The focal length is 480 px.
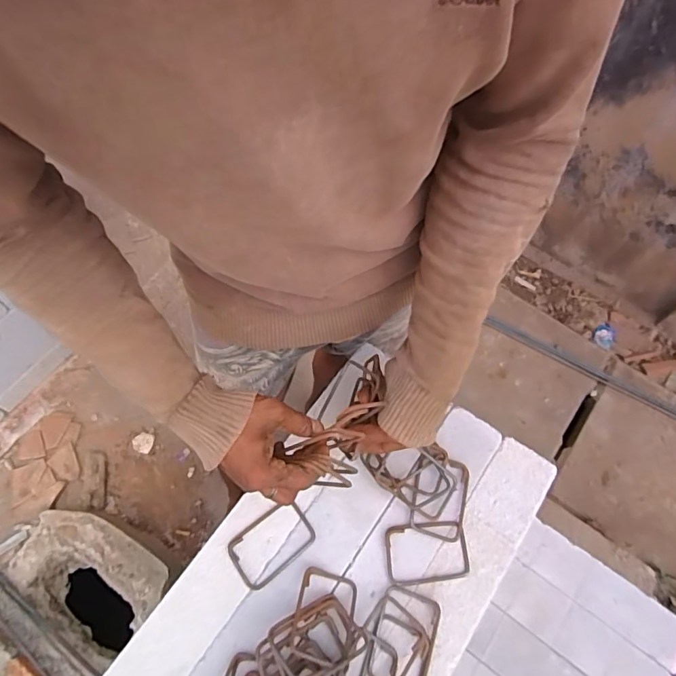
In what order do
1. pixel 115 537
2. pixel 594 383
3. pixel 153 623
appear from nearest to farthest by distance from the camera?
pixel 153 623
pixel 115 537
pixel 594 383

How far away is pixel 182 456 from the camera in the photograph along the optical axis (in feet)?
4.113

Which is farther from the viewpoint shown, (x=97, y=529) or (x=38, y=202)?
(x=97, y=529)

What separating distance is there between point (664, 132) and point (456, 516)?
113.7 centimetres

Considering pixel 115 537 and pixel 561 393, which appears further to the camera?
pixel 561 393

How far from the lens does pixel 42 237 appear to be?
0.370 m

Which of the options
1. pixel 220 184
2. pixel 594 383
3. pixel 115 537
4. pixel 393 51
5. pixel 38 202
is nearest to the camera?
pixel 393 51

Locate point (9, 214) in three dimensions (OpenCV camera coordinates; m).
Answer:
(-0.231, -0.087, 0.340)

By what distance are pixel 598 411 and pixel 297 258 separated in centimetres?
133.6

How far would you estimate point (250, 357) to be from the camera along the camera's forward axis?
2.046ft

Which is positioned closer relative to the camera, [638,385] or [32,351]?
[32,351]

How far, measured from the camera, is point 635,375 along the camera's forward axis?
150.0 cm

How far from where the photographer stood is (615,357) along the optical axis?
152.9 centimetres

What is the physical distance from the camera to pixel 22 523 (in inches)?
45.20

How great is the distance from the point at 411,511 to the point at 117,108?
50.1 cm

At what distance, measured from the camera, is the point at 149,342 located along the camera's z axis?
0.416 metres

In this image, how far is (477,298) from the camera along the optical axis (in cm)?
44.0

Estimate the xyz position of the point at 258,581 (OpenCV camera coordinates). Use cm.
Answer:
(-9.0, 27.4, 54.4)

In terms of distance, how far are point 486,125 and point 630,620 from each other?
2.359ft

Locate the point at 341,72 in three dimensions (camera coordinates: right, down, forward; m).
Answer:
(0.002, -0.132, 0.241)

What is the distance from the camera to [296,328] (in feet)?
1.896

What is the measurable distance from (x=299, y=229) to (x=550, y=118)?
19.6cm

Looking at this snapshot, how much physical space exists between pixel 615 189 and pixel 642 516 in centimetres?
91.5
